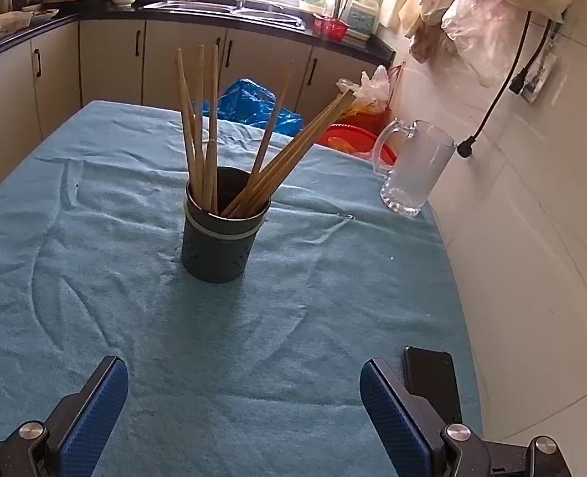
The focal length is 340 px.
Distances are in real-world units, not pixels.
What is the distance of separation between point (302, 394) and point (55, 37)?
159.3 cm

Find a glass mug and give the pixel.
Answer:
(415, 173)

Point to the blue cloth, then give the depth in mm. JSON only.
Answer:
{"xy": [116, 273], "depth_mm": 328}

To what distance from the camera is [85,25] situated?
113.3 centimetres

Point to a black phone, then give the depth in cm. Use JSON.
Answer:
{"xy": [431, 375], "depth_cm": 34.9}

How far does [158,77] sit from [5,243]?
4.414ft

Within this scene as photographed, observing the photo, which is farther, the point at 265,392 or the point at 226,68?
the point at 226,68

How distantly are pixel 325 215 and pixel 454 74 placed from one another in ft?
2.178

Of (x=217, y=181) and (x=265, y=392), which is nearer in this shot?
(x=265, y=392)

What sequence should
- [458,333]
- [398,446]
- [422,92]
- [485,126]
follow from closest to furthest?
1. [398,446]
2. [458,333]
3. [485,126]
4. [422,92]

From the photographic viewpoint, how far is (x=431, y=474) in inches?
2.56

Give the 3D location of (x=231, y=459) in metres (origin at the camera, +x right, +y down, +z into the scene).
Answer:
(-0.047, 0.183, 0.236)

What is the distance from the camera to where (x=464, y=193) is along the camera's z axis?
71.3cm

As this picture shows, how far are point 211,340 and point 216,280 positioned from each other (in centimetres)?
7.1

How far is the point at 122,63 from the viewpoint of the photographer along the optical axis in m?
1.304

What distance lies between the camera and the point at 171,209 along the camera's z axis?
0.420 metres

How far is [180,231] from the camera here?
39.5 cm

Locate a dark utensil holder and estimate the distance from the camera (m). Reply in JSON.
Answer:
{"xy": [225, 240], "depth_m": 0.310}

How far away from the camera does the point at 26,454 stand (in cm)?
5.0

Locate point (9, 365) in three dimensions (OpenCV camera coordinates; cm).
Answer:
(-25.8, 11.3, 21.4)

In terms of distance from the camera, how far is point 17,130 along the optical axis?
38.18 inches
